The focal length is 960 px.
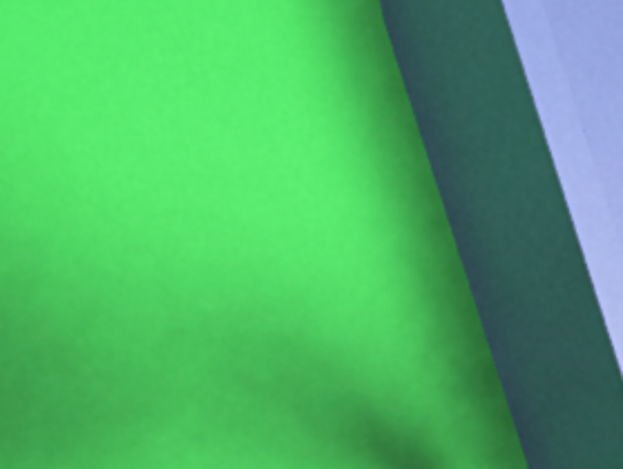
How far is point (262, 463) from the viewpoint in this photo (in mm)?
192

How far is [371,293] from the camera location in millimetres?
198

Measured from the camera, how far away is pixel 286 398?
19.3 centimetres

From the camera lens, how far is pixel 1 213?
0.587ft

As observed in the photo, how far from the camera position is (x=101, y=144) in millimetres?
184

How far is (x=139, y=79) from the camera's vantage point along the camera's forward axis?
0.611 ft
